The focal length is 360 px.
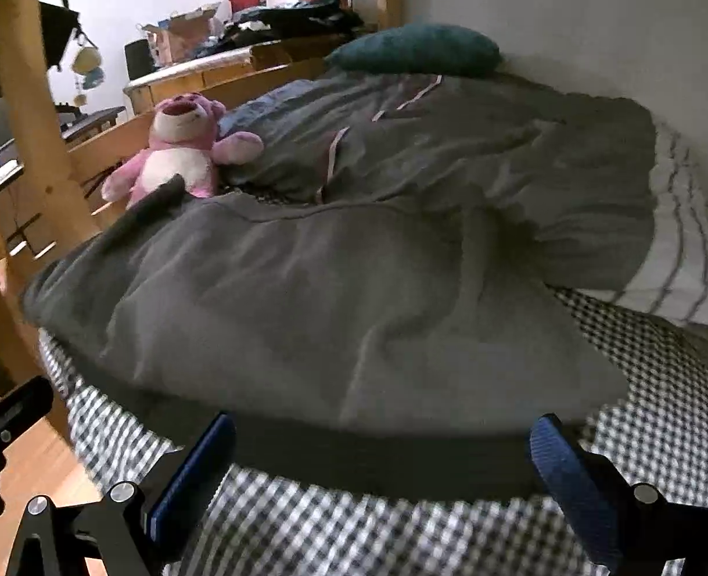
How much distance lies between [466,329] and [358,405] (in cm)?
10.1

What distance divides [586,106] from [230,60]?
959 mm

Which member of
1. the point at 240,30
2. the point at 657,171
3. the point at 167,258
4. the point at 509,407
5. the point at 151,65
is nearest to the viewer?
the point at 509,407

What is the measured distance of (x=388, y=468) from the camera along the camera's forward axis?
222 millimetres

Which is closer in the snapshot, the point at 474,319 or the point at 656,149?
the point at 474,319

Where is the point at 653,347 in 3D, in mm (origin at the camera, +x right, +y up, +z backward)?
(383, -68, -340)

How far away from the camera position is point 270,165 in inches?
22.77

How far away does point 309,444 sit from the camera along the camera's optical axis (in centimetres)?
23.1

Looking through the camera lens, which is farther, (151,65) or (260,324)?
(151,65)

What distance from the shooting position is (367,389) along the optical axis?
0.222m

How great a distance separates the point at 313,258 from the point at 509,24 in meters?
1.081

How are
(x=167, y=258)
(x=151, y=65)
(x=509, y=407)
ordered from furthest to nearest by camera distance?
1. (x=151, y=65)
2. (x=167, y=258)
3. (x=509, y=407)

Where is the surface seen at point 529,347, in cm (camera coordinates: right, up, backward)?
(12.2, -4.1, -22.8)

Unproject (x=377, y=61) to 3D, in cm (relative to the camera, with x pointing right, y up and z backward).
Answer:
(4.4, 54.5, -73.7)

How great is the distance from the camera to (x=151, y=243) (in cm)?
36.7

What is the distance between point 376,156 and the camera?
500 mm

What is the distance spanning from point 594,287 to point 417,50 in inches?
25.81

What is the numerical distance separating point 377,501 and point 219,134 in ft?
2.192

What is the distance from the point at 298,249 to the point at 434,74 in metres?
0.648

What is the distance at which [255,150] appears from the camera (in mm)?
591

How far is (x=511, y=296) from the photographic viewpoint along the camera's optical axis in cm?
28.3

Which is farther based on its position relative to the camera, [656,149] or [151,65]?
[151,65]

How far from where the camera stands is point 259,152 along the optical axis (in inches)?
23.38
